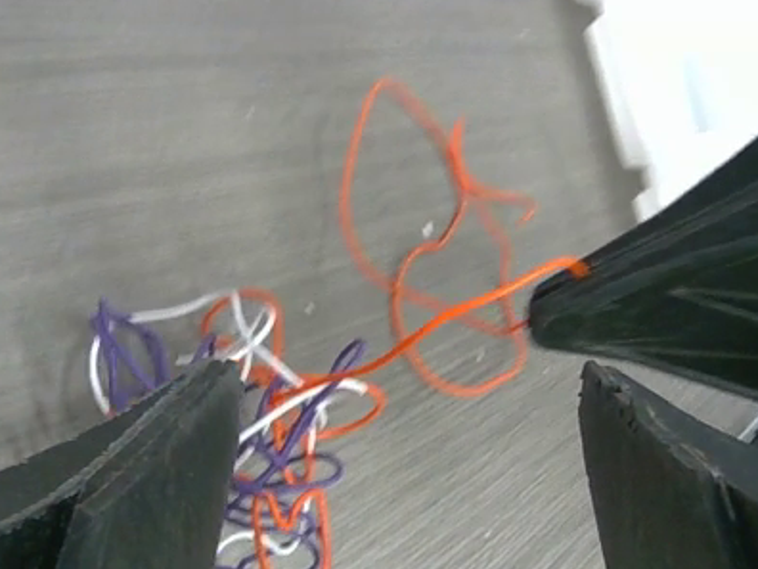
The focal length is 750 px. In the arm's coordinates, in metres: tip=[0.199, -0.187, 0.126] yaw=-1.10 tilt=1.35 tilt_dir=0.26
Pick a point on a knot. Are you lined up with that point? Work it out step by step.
Knot: pixel (267, 445)
Where the gripper would land, going straight down: (153, 451)
Gap right in the image ≈ 0.030 m
Gap up in the image ≈ 0.003 m
Image right, in the arm's axes = (cos(yaw), sin(yaw)) = (cos(-1.10), sin(-1.10)) = (0.454, -0.891)
Image up, in the arm's axes = (-sin(yaw), cos(yaw)) = (0.891, 0.454)
Move = gap right × image right + gap up × image up = 0.030 × (0.454, -0.891) + 0.003 × (0.891, 0.454) = (0.016, -0.025) m
Goal = tip + move = (0.199, -0.187) + (0.016, -0.025) = (0.215, -0.212) m
Length of the move = √(0.016² + (-0.025)²) = 0.030 m
Lined up (within 0.02 m)? 0.030 ≥ 0.02, so no
